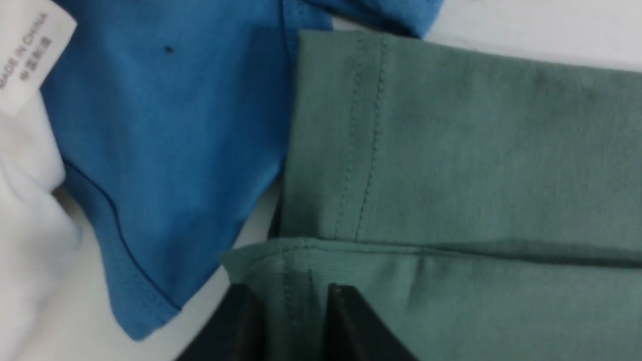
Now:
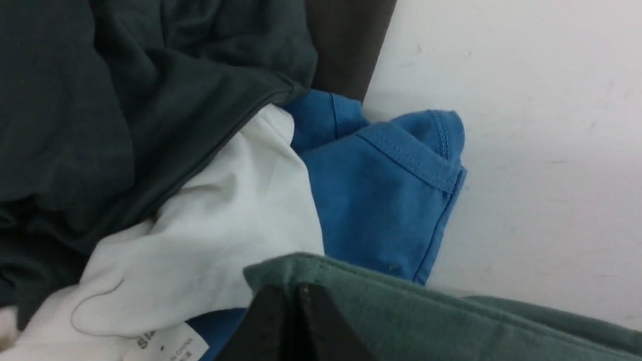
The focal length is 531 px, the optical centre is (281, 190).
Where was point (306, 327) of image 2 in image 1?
on the gripper
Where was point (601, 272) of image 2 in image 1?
out of view
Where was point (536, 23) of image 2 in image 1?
out of view
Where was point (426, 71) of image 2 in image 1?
out of view
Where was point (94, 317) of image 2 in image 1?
out of view
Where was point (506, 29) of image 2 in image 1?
out of view
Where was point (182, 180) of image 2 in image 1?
out of view
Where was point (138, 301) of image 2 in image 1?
out of view
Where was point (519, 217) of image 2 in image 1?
out of view
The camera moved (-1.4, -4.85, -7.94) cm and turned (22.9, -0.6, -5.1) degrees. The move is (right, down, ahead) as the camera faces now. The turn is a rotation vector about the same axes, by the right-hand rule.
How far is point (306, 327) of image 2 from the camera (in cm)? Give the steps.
In image 1: it moves with the camera, so can't triangulate
Depth by eye ~ 9.6 cm
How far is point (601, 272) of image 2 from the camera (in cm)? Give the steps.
In image 1: out of view, so can't triangulate
Depth by eye ~ 22.8 cm
